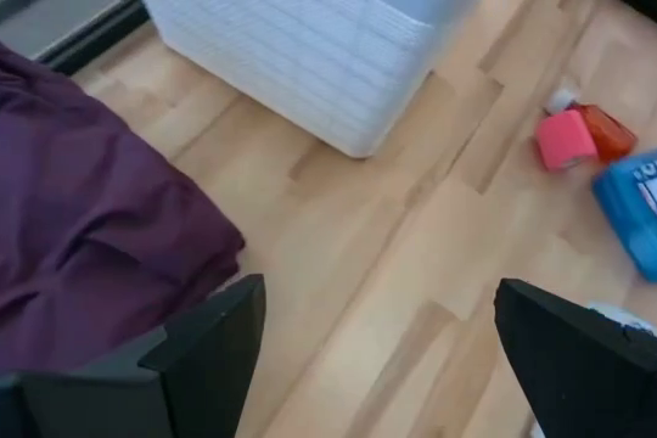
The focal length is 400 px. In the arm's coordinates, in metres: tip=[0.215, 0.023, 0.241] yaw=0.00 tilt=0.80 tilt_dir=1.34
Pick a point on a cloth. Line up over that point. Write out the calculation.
Cloth: at (62, 231)
Spot straight below the gripper: (288, 368)
Offset right in the image ≈ -0.177 m
Offset up in the image ≈ 0.084 m
Image right, in the arm's axes = (cos(yaw), sin(yaw)) = (cos(0.00), sin(0.00)) = (1.000, 0.000)
Image up, in the arm's axes = (-sin(yaw), cos(yaw)) = (0.000, 1.000)
Move = offset right × image right + offset up × image up = -0.177 × (1.000, 0.000) + 0.084 × (0.000, 1.000) = (-0.177, 0.084) m
Target = tip + move = (0.215, 0.023) + (-0.177, 0.084) = (0.038, 0.107) m
Distance to move = √((-0.177)² + 0.084²) = 0.196 m
Lined up already (within 0.02 m)? 0.196 ≥ 0.02, so no
